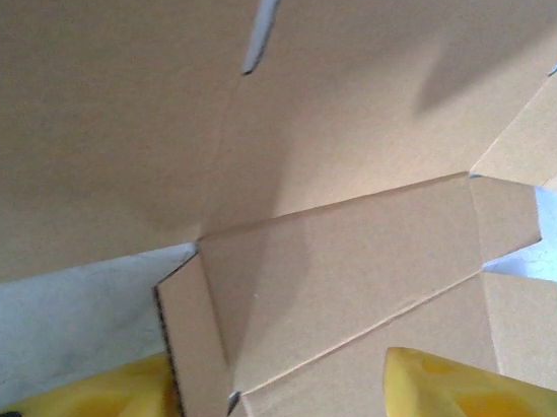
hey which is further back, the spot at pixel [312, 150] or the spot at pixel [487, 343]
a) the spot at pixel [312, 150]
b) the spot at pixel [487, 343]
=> b) the spot at pixel [487, 343]
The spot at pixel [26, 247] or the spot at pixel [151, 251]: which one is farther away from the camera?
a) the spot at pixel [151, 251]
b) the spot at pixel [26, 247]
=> a) the spot at pixel [151, 251]
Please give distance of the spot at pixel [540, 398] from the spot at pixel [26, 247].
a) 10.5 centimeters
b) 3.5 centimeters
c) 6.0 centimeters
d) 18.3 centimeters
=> a) 10.5 centimeters
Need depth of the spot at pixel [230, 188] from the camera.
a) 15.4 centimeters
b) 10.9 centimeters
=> b) 10.9 centimeters
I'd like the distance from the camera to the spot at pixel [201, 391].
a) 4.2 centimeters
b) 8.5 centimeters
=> b) 8.5 centimeters
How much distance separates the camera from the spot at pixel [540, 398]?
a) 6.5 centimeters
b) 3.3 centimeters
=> a) 6.5 centimeters
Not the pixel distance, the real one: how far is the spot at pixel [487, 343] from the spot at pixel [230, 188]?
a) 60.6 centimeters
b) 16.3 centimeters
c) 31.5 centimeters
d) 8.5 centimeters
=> b) 16.3 centimeters
